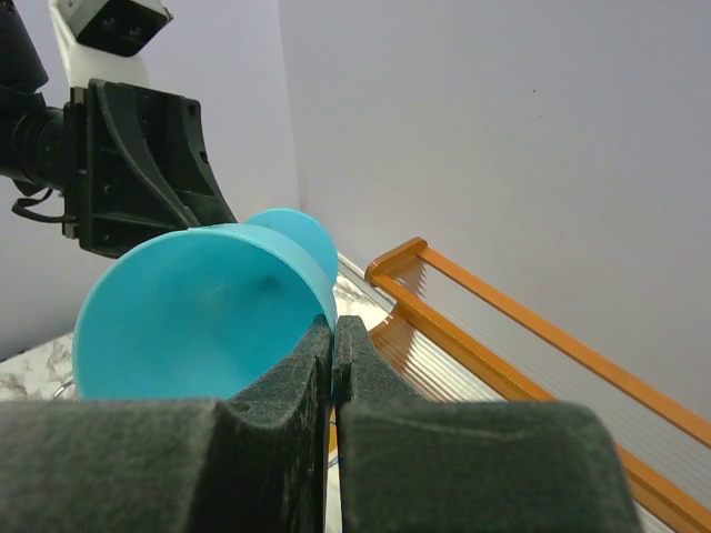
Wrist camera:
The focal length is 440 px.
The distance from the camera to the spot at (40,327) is 0.86 m.
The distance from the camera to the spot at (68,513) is 0.03 m.
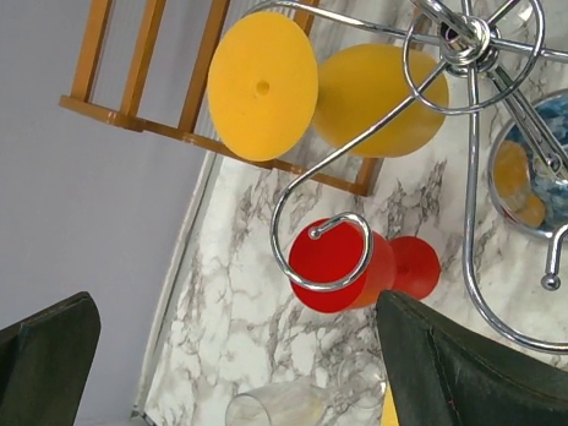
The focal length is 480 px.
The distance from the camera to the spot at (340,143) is 0.33 m.
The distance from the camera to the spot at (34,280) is 0.62 m.
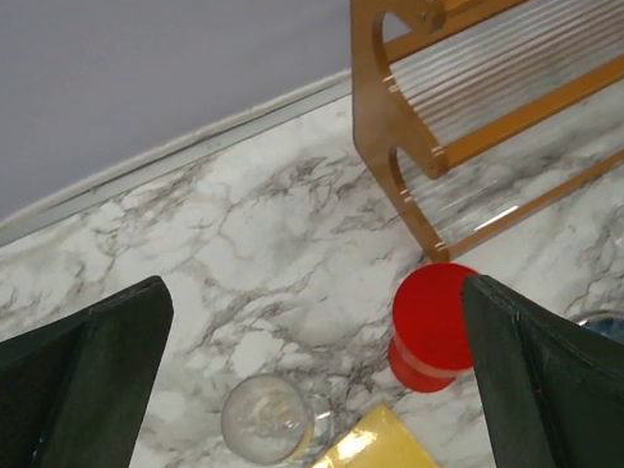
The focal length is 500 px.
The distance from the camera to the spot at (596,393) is 0.07 m.
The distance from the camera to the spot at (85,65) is 0.50 m.
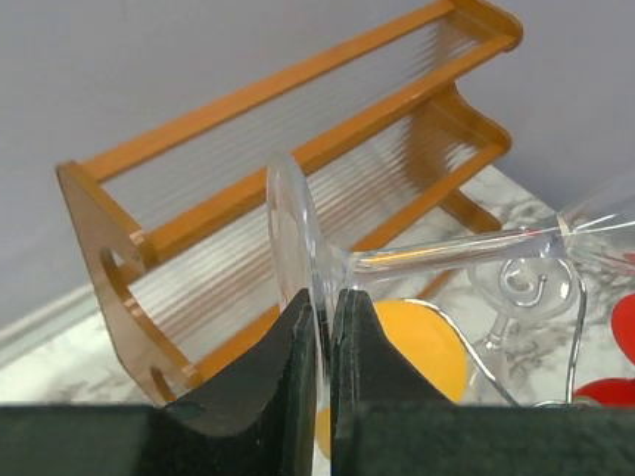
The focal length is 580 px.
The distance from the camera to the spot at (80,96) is 0.55 m.
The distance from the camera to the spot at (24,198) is 0.58 m.
